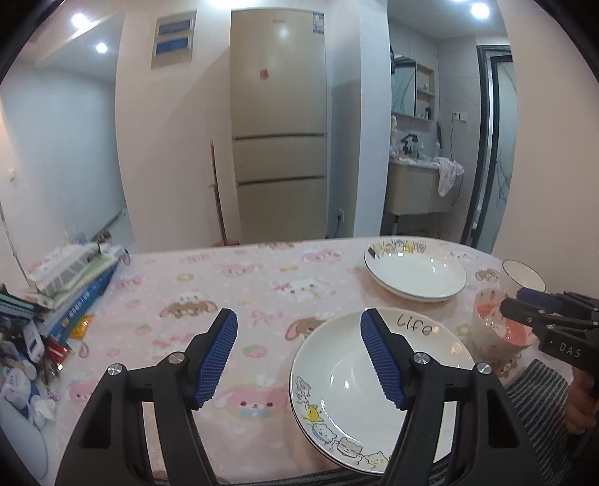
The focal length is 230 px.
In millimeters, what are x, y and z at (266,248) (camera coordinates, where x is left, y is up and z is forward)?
(70, 8, 495)

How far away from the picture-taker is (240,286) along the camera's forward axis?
37.9cm

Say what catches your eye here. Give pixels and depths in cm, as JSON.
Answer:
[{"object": "tall beige fridge", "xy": [279, 123], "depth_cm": 105.7}]

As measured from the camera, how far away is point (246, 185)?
3.836ft

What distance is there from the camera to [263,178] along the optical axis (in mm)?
1179

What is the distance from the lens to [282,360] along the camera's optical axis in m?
0.251

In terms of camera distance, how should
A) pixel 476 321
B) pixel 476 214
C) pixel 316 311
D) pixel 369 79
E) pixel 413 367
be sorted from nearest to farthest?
pixel 413 367, pixel 476 321, pixel 316 311, pixel 369 79, pixel 476 214

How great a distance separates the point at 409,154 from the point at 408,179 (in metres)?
0.532

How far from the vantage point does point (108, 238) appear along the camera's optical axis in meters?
2.267

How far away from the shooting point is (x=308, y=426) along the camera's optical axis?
14.6 centimetres

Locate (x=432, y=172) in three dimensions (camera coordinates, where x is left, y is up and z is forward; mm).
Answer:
(-1043, 622, 1501)

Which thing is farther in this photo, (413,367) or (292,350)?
(292,350)

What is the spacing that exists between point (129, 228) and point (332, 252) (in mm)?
3218

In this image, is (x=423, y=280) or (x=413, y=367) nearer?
(x=413, y=367)

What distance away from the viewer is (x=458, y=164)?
4.945ft

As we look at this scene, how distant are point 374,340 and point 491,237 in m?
2.364

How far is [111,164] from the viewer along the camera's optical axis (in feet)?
8.102

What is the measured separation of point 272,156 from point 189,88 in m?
0.899
